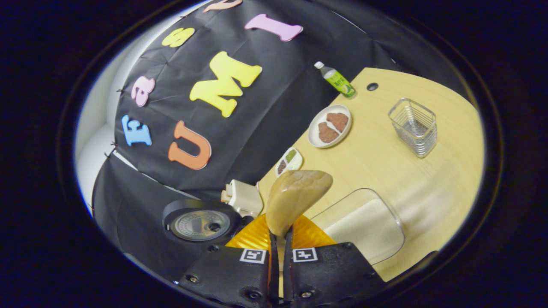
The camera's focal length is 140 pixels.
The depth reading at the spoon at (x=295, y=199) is 7.8 cm.
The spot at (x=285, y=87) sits 61.1 cm from the camera.
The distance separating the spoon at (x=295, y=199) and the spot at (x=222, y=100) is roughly 73.2 cm.
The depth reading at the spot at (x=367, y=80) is 40.3 cm.
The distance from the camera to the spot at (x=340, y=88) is 42.1 cm.
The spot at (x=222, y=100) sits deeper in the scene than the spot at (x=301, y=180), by 55.6 cm.
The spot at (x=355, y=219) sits 26.6 cm from the camera.
